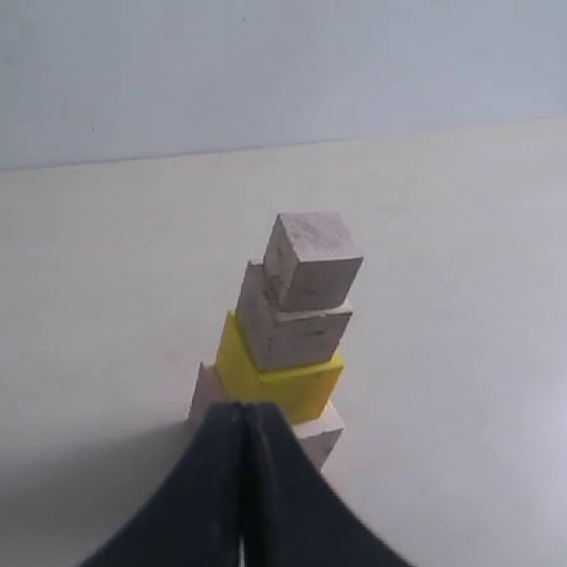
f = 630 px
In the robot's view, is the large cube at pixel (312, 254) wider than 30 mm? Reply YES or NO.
YES
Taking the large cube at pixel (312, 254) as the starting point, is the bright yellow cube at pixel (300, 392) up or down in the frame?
down
